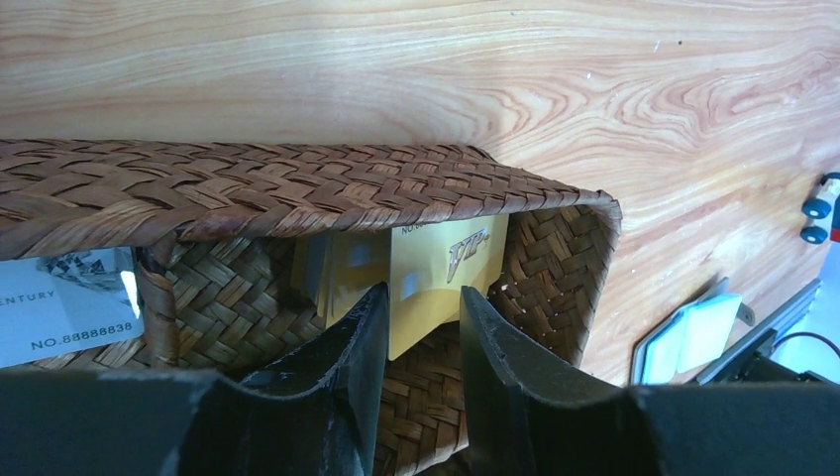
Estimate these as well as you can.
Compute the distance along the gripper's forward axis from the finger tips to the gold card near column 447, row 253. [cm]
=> 2.1 cm
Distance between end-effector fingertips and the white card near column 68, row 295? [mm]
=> 109 mm
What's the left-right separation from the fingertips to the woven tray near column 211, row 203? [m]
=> left: 0.043 m
